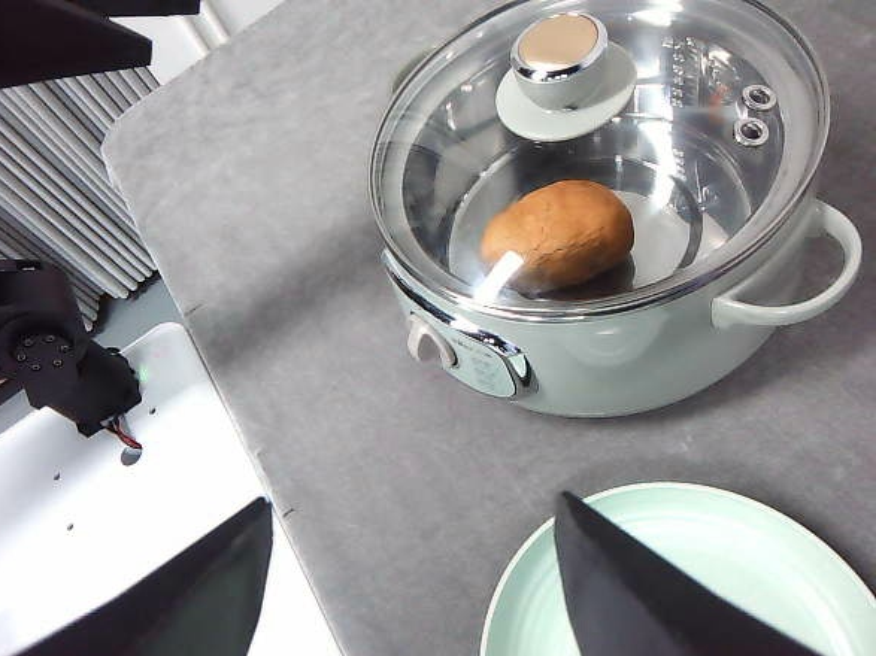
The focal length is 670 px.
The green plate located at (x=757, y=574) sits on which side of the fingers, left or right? Right
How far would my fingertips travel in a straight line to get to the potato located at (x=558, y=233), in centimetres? 29.5 centimetres
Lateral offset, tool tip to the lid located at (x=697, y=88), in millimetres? Right: 168 millimetres
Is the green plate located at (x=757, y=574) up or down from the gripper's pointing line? Down
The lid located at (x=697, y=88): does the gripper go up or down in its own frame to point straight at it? Up
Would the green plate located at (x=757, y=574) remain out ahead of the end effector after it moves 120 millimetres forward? Yes
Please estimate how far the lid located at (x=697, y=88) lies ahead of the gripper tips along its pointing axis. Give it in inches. 12.6 inches
